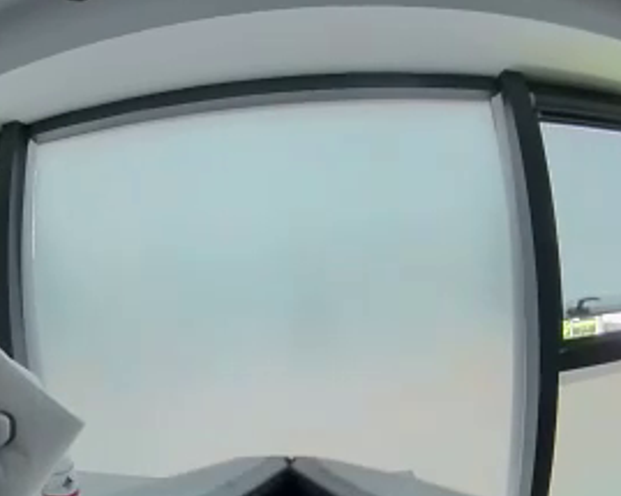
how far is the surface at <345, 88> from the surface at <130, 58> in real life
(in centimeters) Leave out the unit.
60.6
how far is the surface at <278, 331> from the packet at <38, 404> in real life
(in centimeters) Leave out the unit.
81.4
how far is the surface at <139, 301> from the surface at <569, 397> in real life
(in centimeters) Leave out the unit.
142.2
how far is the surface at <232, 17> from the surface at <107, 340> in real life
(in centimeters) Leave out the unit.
97.1
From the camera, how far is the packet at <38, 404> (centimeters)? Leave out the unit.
18.7
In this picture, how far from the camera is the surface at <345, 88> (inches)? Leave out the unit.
39.8
